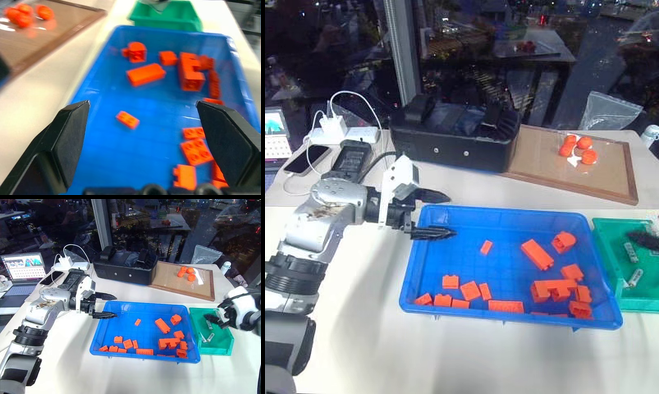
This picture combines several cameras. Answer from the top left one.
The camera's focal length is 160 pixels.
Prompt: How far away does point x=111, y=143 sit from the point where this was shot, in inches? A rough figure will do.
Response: It's 9 in away.

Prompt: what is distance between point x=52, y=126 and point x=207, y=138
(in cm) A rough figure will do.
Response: Around 8 cm.

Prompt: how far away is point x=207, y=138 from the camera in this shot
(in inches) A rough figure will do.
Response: Roughly 4 in.

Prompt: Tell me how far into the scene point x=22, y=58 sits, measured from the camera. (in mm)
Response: Approximately 337 mm.

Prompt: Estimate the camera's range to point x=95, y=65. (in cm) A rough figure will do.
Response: That's 25 cm.

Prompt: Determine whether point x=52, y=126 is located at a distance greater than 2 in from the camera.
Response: yes

